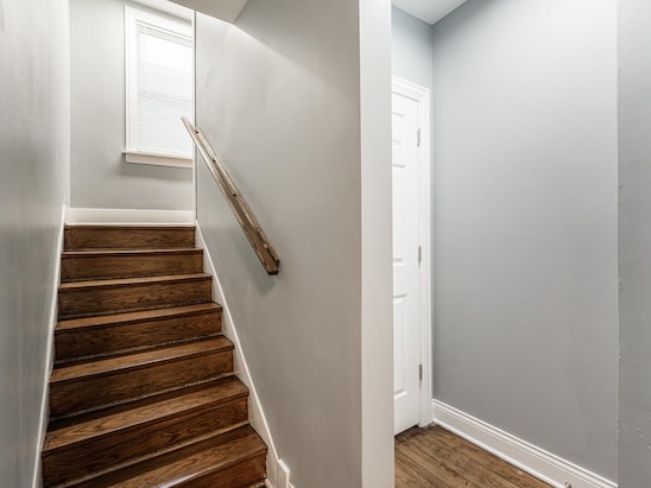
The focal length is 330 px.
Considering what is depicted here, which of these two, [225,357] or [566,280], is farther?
[225,357]

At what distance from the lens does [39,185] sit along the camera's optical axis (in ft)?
4.43

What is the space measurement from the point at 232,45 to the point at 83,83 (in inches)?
77.7

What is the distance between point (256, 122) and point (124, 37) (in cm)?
252

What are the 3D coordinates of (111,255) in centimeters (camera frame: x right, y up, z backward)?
(-146, -8, -227)

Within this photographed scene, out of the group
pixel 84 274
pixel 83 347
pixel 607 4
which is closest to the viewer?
pixel 607 4

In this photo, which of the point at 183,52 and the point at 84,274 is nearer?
the point at 84,274

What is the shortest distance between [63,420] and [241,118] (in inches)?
70.4

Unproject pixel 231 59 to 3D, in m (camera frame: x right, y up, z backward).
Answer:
(-0.60, 1.17, -2.09)

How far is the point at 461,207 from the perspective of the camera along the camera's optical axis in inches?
81.9

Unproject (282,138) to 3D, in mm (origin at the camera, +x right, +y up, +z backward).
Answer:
(-201, 494, -1531)

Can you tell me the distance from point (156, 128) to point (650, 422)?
3.99 meters

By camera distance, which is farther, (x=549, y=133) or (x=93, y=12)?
(x=93, y=12)

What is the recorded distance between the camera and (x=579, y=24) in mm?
1541

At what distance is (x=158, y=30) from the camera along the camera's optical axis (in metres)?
3.38

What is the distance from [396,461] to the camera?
1.80 m

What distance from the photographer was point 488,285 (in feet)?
6.34

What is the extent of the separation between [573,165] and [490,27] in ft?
3.20

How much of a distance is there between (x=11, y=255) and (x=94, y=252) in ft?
5.06

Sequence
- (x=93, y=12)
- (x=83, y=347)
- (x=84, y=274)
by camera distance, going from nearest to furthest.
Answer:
(x=83, y=347)
(x=84, y=274)
(x=93, y=12)

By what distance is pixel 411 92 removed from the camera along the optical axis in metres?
2.11

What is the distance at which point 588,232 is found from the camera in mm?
1518

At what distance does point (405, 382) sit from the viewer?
6.86ft
